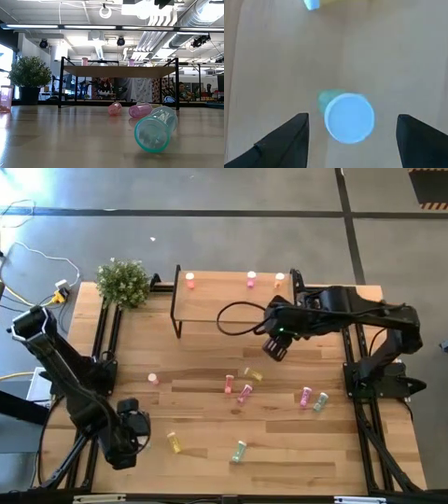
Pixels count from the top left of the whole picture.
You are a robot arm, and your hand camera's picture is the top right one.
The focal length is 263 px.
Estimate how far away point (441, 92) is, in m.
0.220
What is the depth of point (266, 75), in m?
0.194
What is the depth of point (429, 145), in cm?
7.8
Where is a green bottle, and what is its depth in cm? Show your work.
Location: (349, 118)
Endpoints: (323, 116), (374, 116)
Apparent size = 374 - 323 = 51 px
Real size ~ 2.7 cm
Depth = focal length * real size / apparent size = 263 * 2.7 / 51 = 13.9 cm
